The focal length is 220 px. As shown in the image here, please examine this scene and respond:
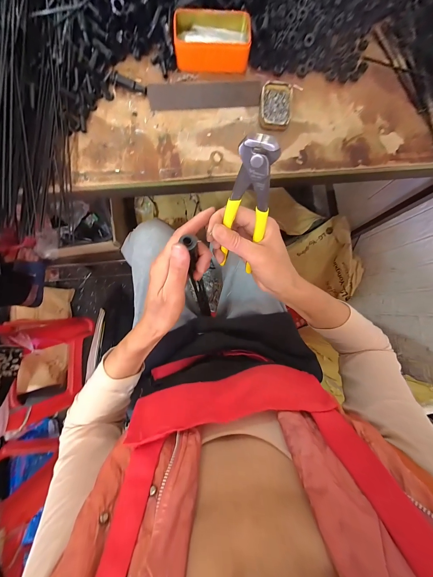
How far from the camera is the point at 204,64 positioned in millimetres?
445

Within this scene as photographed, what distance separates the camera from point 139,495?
18.9 cm

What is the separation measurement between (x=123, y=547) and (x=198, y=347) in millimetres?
335

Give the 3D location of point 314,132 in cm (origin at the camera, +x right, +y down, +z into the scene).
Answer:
(19.8, -31.5, 44.7)

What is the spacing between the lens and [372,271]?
83.4 centimetres

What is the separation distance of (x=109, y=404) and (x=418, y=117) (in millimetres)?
782

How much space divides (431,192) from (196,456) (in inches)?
32.06

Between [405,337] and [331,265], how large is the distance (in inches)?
14.13

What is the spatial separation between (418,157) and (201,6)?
50.7 centimetres

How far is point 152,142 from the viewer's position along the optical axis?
42.9 cm

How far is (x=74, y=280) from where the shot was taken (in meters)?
1.117

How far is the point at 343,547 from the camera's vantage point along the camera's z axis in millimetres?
142

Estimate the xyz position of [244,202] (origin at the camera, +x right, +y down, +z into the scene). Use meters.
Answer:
(0.107, -0.325, 0.835)

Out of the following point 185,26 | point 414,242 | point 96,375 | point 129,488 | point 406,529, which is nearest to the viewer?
point 406,529

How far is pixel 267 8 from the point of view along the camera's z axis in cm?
42.7

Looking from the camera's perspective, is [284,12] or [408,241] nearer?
[284,12]

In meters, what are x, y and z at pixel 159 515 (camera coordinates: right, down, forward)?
(-0.043, 0.172, 0.167)

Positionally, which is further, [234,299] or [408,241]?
[408,241]

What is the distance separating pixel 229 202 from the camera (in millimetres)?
222

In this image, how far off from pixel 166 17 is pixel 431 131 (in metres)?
0.567

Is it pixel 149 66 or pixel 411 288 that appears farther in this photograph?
pixel 411 288

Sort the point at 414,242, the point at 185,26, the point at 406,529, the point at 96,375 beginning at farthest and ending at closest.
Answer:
1. the point at 414,242
2. the point at 185,26
3. the point at 96,375
4. the point at 406,529

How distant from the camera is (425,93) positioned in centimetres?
45.1
